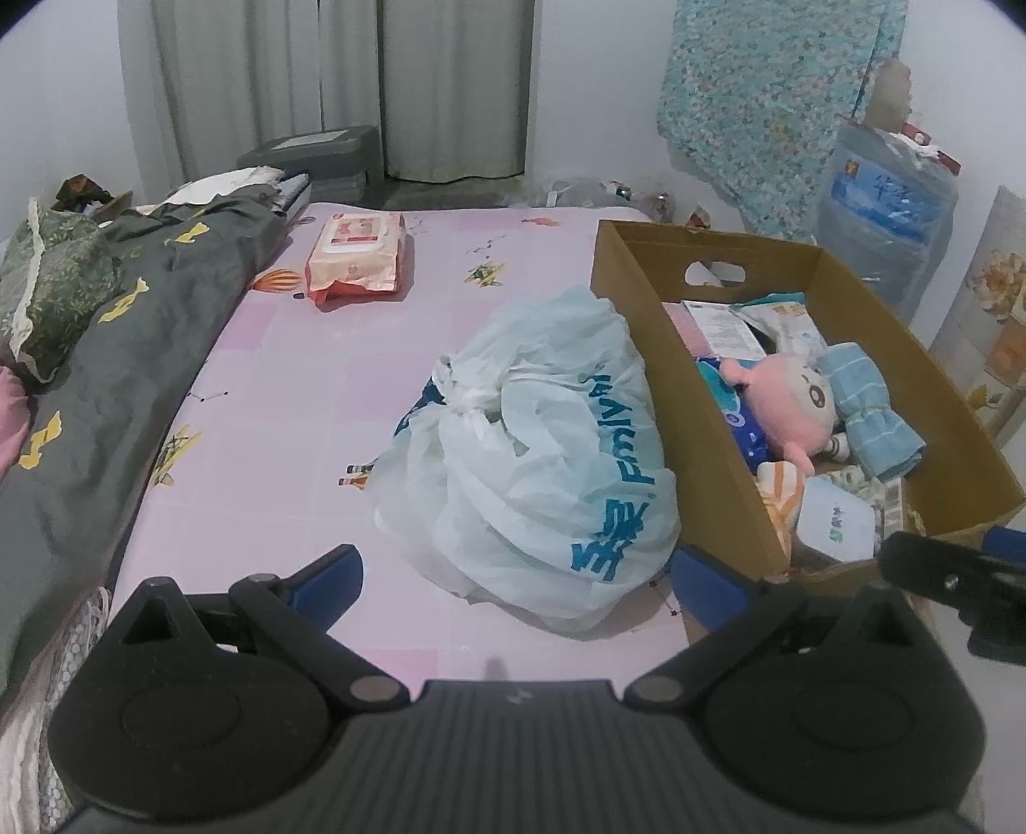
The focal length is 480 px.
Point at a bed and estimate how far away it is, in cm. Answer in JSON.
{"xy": [270, 398], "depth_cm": 40.4}
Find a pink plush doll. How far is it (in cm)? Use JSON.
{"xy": [780, 401], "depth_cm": 35.8}
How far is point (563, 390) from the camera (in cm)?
27.4
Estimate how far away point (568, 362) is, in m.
0.287
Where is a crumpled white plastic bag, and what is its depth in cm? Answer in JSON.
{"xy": [546, 450], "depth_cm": 24.7}
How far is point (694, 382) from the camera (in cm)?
27.5
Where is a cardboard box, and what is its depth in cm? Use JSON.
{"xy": [648, 308], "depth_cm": 33.5}
